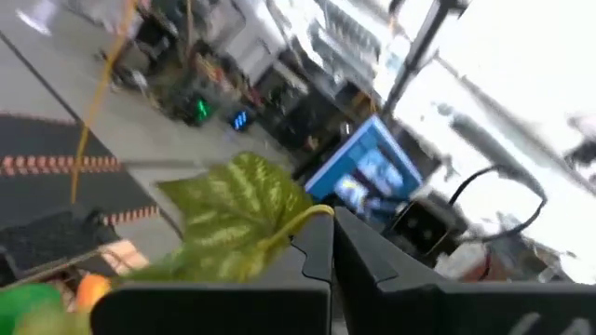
### Tell me how far into the scene pixel x=90, y=219 sits, measured from the camera. In cm, please. No need to be exact. Number only.
103

### Looking at this photo, what's the depth of pixel x=535, y=23 in cm? No need to be exact. Number only.
264

### Which of these is closer to the viewer: pixel x=448, y=207 or pixel x=40, y=165?
pixel x=448, y=207

### For pixel x=60, y=189 and pixel x=488, y=60, which is farther from the camera?
pixel x=488, y=60

### Tell me if pixel x=296, y=102 is nearer to the camera than 300 cm. (yes/no)
No.

